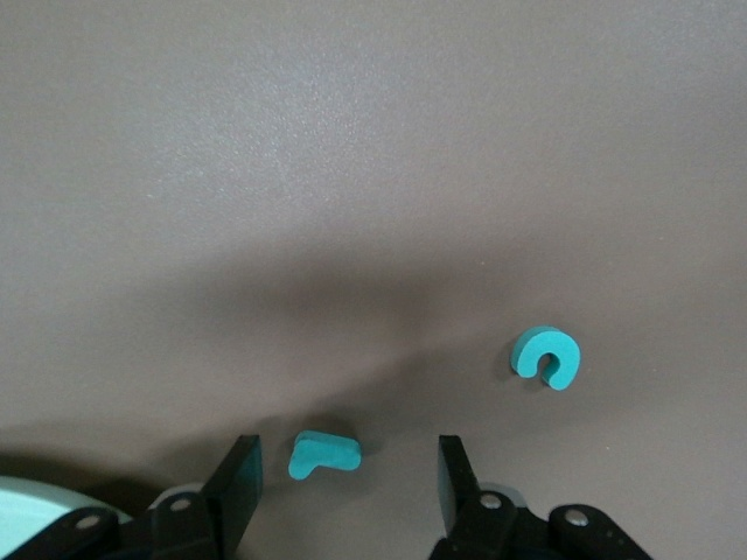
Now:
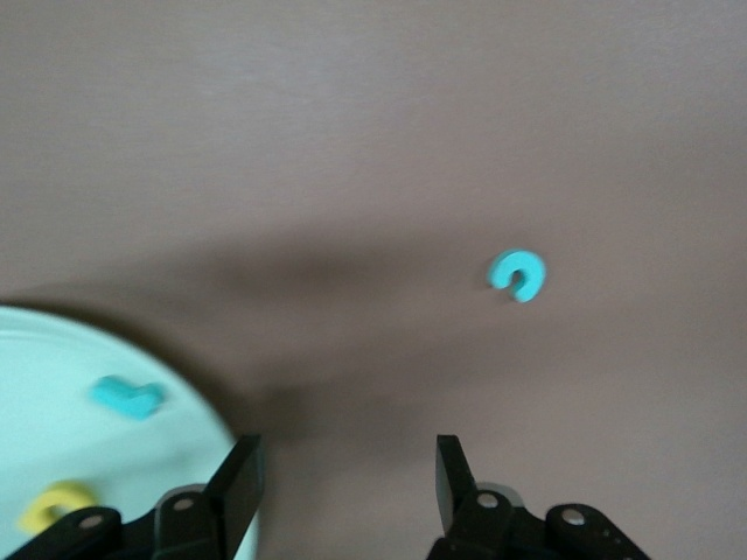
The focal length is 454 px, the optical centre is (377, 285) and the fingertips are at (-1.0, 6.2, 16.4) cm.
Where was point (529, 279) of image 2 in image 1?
[561, 365]
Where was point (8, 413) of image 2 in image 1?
out of view
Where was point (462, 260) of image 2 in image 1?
[481, 342]
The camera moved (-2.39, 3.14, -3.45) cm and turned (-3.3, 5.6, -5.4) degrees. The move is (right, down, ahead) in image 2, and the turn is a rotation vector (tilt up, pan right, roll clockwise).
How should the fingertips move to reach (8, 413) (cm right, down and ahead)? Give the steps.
Match in image 1: out of view, so can't triangulate
Depth by eye ≈ 18.8 cm
Right of the camera ≈ -15.4 cm
Down from the camera ≈ 5.4 cm
From the fingertips = (right, down, depth) − fingertips = (-15.4, 5.4, 18.8) − (-1.0, 6.2, 16.4) = (-14.4, -0.8, 2.4) cm
Would closing now pinch that exact spot? no
